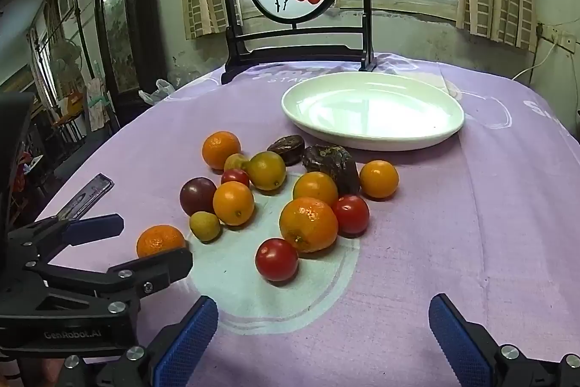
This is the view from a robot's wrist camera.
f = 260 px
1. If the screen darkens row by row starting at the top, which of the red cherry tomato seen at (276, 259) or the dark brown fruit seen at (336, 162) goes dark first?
The dark brown fruit.
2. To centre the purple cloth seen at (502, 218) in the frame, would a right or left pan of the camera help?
Right.
